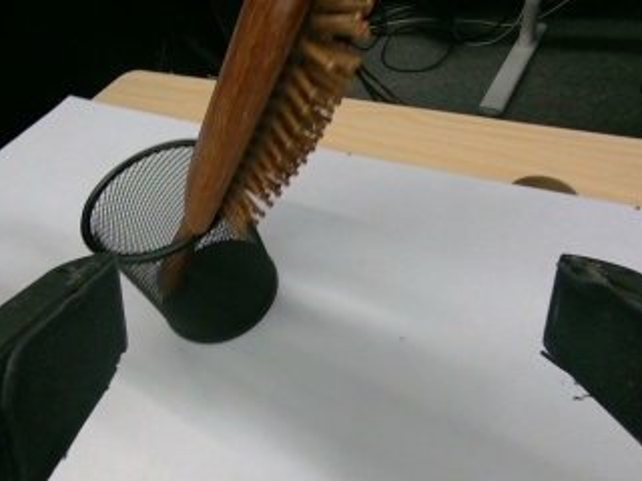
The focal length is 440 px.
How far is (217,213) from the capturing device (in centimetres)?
18.9

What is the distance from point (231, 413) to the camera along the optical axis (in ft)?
0.813

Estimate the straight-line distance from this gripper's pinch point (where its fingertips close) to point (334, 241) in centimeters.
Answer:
20.1

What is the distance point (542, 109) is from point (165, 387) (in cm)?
137.7

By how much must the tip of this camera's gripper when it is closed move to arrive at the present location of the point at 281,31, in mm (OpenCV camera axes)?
(-13, -65, 8)

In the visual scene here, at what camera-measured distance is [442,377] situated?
24.1 centimetres

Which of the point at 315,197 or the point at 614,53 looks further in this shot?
the point at 614,53

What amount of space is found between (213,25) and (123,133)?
1254mm

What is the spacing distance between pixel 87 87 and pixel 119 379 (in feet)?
4.660

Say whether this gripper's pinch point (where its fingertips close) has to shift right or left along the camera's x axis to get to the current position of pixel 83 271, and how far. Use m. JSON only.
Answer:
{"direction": "left", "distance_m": 0.044}

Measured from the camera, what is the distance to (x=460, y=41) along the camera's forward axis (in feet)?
5.347

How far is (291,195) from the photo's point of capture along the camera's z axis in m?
0.351

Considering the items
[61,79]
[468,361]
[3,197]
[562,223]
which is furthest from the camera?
[61,79]

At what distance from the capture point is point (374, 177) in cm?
34.6

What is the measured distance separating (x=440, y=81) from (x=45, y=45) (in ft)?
4.089

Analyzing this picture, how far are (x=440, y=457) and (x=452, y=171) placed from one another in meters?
0.227

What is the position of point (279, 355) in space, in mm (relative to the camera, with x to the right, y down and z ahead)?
(-25, 70, 265)

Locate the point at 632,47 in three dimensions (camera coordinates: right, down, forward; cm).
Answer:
(97.4, -60.7, 141.8)

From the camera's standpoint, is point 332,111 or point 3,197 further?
point 3,197

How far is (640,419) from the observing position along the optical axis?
2.84 inches

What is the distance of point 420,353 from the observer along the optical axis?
0.826 ft

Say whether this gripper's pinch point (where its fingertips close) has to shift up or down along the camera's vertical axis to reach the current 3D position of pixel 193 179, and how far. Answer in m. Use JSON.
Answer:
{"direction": "up", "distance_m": 0.031}

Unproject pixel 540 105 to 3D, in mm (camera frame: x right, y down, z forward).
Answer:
(649, -402, 1327)

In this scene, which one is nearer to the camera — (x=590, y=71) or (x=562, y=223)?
(x=562, y=223)

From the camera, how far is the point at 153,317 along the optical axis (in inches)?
11.78

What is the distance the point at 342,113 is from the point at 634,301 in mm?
400

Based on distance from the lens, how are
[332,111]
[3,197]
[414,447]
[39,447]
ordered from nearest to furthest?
[39,447] < [332,111] < [414,447] < [3,197]
